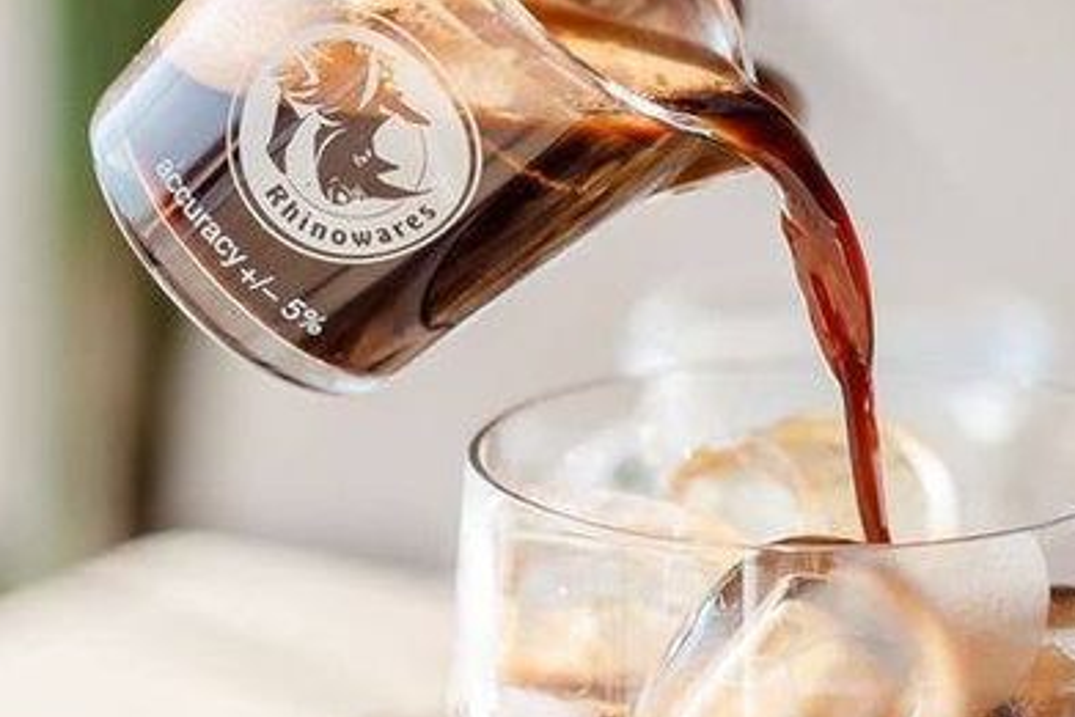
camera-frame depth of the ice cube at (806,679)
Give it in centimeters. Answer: 64.3 centimetres
